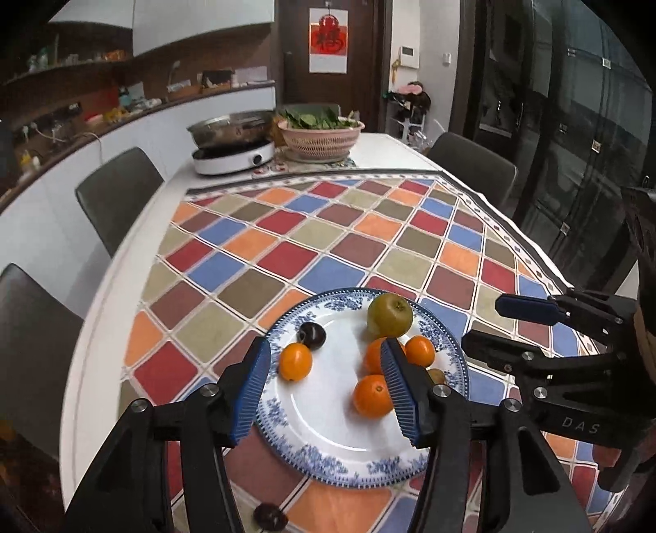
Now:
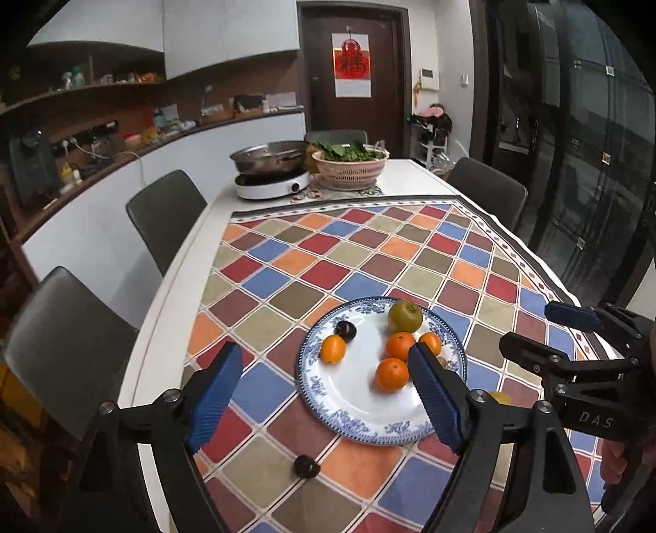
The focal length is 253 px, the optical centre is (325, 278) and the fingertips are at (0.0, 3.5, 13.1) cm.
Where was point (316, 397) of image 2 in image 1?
[276, 429]
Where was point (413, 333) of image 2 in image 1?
[400, 337]
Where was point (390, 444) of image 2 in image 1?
[376, 487]
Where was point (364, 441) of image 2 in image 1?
[341, 486]
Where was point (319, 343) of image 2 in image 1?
[277, 352]
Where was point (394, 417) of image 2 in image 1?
[379, 452]
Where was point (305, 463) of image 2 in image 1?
[266, 516]
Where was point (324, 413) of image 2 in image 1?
[286, 450]
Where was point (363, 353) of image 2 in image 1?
[335, 366]
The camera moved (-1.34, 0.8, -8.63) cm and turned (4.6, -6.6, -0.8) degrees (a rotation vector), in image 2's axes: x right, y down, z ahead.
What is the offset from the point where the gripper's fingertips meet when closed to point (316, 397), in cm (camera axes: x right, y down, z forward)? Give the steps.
Same point in image 1: (276, 429)
Lens distortion: too large to triangulate
Depth ≈ 26.6 cm
Right of the camera ≈ -1.0 cm
Down from the camera ≈ 13.6 cm
Offset = (right, down, depth) - fingertips = (-1.0, 13.6, 26.6) - (0.0, 3.5, 13.1) = (-1.0, 10.1, 13.5) cm
Would the fingertips close on that exact spot? no
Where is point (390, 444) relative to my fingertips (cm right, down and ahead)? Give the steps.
Same point in image 1: (376, 487)
Lens distortion: too large to triangulate
Depth ≈ 21.4 cm
Right of the camera ≈ 6.7 cm
Down from the camera ≈ 17.1 cm
Offset = (right, down, depth) - fingertips = (6.7, 17.1, 21.4) - (0.0, 3.5, 13.1) = (6.7, 13.6, 8.3) cm
Would the fingertips close on that exact spot? no
